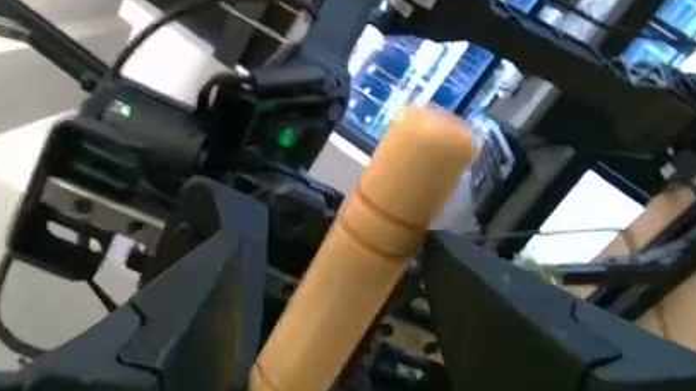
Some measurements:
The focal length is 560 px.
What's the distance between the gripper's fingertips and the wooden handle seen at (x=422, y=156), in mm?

Roughly 24 millimeters.

